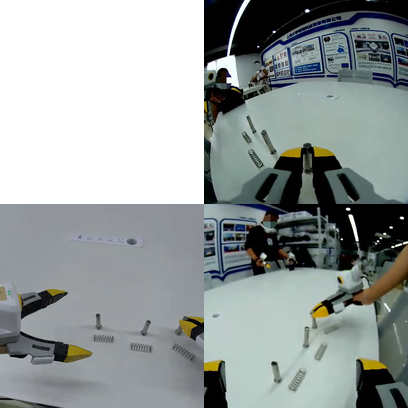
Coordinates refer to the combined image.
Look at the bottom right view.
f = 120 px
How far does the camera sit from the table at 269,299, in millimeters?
586 millimeters

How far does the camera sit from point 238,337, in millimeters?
309 millimeters

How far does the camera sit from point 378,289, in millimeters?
316 millimeters

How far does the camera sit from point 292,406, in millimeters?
154 millimeters

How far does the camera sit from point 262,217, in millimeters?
2274 millimeters

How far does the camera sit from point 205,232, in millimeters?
1230 millimeters

